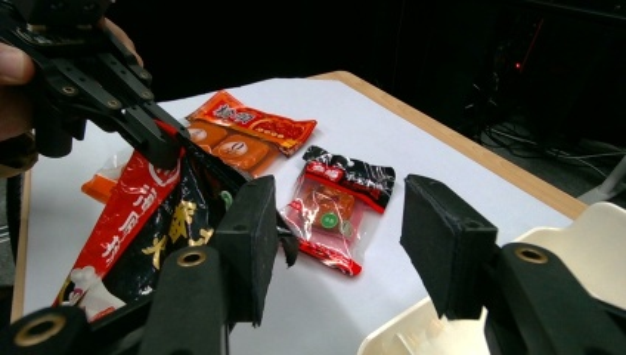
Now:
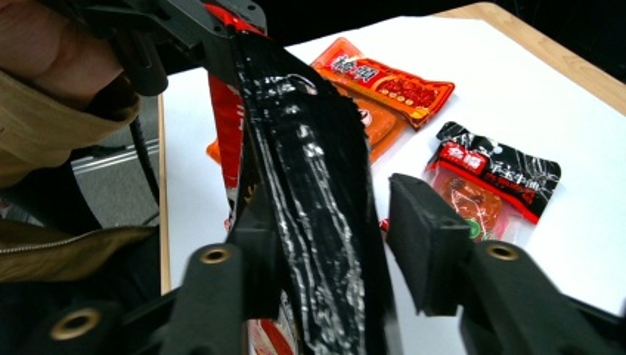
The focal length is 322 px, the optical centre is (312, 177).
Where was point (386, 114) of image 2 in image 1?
[260, 145]
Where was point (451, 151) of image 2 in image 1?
[314, 167]
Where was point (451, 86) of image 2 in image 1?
[313, 122]
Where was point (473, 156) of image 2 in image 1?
[332, 170]
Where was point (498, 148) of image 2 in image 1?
[351, 162]
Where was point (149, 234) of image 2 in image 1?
[1, 295]
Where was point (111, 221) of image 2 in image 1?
out of view
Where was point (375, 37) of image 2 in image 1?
[254, 91]
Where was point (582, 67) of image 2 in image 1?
[410, 111]
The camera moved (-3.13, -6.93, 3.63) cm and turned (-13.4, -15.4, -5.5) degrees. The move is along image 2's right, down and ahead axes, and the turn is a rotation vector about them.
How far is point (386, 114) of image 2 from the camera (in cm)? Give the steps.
In image 1: (260, 145)
Lens distortion: small
Corrected for the turn = (260, 145) rotated by (13.4, 15.4, 5.5) degrees = (354, 65)
Parallax in y = 65 - 114 = -49 px
Pixels from centre = 65 - 177 = -112 px
Depth = (focal length · move down - pixels from centre · move ahead) / parallax = (322 · (-6.93) - (-112) · 3.63) / (-49) = (-2231.46 - (-406.56)) / (-49) = -1824.9 / (-49) = 37.2 cm
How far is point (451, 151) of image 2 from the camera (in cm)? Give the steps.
In image 1: (314, 167)
Lens distortion: small
Corrected for the turn = (314, 167) rotated by (13.4, 15.4, 5.5) degrees = (410, 92)
Parallax in y = 92 - 151 = -59 px
Pixels from centre = 92 - 177 = -85 px
Depth = (focal length · move down - pixels from centre · move ahead) / parallax = (322 · (-6.93) - (-85) · 3.63) / (-59) = (-2231.46 - (-308.55)) / (-59) = -1922.91 / (-59) = 32.6 cm
